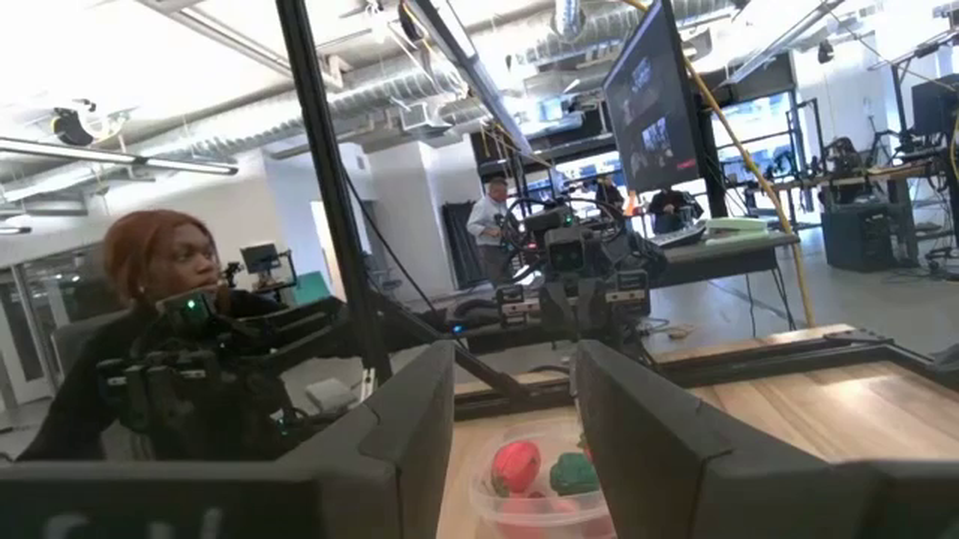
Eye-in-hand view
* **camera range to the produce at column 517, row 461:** 487 mm
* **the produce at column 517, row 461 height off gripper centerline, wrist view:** 293 mm down
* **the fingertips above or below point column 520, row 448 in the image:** above
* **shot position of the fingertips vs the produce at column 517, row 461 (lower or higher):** higher
